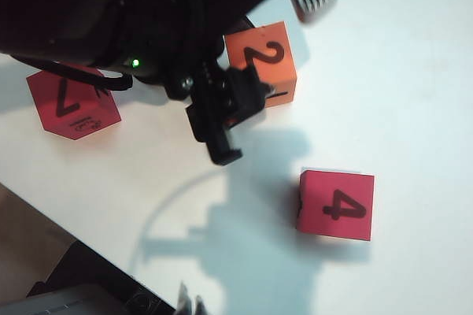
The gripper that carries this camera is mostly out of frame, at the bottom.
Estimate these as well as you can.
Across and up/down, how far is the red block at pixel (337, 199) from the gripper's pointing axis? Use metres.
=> right by 0.091 m / down by 0.080 m
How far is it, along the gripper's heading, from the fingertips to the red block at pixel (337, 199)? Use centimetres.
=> about 16.1 cm
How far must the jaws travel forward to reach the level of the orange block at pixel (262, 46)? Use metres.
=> about 0.233 m
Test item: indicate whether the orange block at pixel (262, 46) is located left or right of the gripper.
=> right
